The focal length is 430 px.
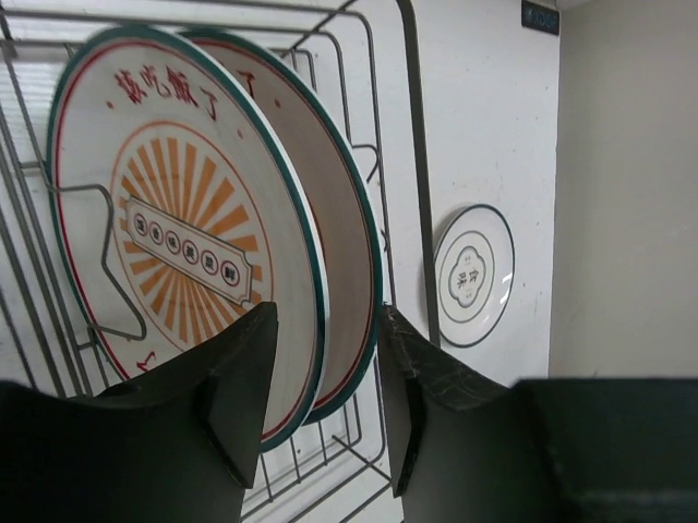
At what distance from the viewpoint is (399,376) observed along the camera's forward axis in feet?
0.28

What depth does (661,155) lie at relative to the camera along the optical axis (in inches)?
24.15

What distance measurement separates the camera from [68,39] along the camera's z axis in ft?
0.83

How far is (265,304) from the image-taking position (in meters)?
0.14

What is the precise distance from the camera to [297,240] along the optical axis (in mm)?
152

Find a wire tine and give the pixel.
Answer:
(104, 262)

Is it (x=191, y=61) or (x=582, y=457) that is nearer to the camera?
(x=582, y=457)

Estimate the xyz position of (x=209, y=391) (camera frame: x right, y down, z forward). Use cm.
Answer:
(-2.4, 2.3, 7.7)

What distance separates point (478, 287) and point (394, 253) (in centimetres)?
16.6

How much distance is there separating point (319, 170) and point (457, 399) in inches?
5.09

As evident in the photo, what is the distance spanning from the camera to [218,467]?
0.268 ft

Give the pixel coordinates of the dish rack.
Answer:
(422, 165)

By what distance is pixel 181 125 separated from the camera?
0.18m

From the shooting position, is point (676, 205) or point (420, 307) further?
point (676, 205)

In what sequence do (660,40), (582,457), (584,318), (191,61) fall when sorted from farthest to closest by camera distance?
(584,318), (660,40), (191,61), (582,457)

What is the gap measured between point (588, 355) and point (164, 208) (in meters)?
0.78

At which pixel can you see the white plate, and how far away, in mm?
(472,275), 550 mm

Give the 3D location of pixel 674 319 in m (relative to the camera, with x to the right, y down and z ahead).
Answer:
(0.506, 0.082, 0.641)

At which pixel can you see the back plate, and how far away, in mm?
(348, 251), 172 mm

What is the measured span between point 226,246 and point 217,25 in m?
0.21

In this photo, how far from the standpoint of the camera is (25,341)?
0.26m
